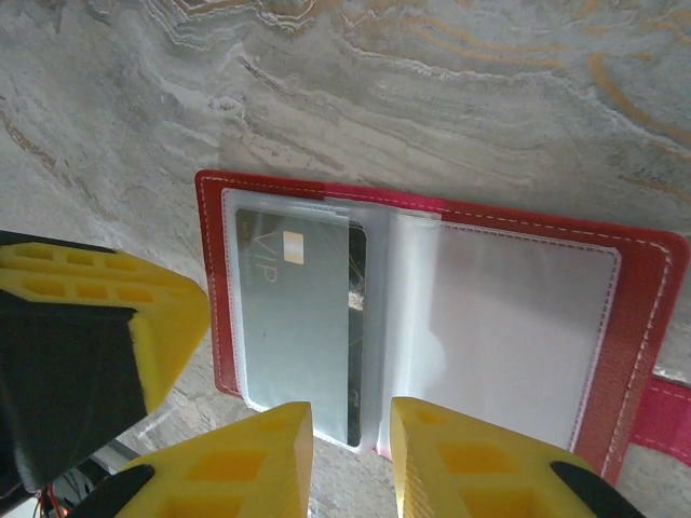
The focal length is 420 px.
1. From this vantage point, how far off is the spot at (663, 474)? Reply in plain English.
From the lens, the spot at (663, 474) is about 11.8 cm away.
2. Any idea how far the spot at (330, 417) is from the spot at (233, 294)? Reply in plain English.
The distance separating the spot at (330, 417) and the spot at (233, 294) is roughly 6.2 cm.
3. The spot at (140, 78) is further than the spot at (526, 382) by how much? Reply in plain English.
Behind the spot at (526, 382), at a greater camera distance, sits the spot at (140, 78), by 4.5 cm.
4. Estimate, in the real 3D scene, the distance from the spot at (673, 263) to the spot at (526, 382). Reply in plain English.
The actual distance between the spot at (673, 263) and the spot at (526, 382) is close to 5.3 cm.
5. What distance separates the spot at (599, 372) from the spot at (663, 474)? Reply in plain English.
The Euclidean distance from the spot at (599, 372) to the spot at (663, 474) measures 3.4 cm.
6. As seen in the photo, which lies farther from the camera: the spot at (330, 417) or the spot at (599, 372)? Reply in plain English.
Checking the spot at (330, 417) against the spot at (599, 372), the farther from the camera turns out to be the spot at (330, 417).
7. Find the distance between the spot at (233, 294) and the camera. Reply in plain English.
Measured from the camera, the spot at (233, 294) is 17.2 cm away.
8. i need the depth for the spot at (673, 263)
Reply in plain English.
The distance from the camera to the spot at (673, 263) comes out to 10.2 cm.
